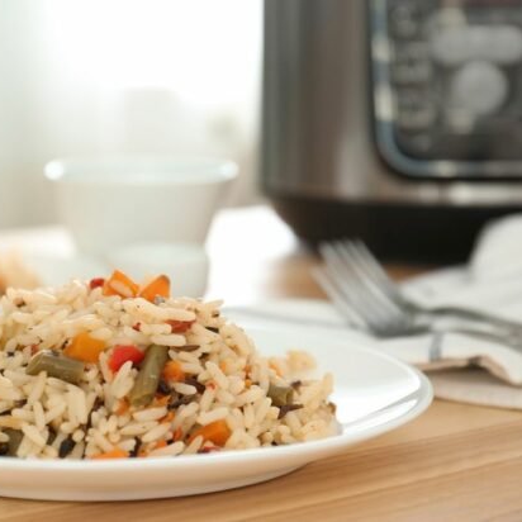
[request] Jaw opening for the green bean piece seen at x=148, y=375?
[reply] Best guess: 0.008 m.
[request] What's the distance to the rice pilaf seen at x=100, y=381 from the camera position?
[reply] About 0.727 m from the camera.
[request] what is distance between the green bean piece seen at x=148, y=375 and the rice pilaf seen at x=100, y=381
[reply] It's about 0.020 m.
